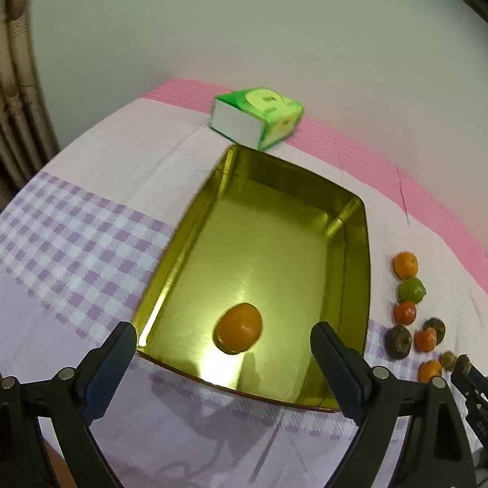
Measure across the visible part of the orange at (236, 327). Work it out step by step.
Physical span ≈ 3.4 cm
Edges: (223, 314), (254, 345)
Apparent span = √((254 − 223)² + (345 − 314)²) = 44 px
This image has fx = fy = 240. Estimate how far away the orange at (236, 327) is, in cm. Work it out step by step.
Depth = focal length × physical span / apparent span = 240 × 3.4 / 44 = 18.5 cm
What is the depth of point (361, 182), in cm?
34.7
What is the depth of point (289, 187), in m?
0.275
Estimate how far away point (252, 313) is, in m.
0.180
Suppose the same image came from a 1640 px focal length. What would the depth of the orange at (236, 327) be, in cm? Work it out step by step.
Depth = focal length × physical span / apparent span = 1640 × 3.4 / 44 = 126.7 cm
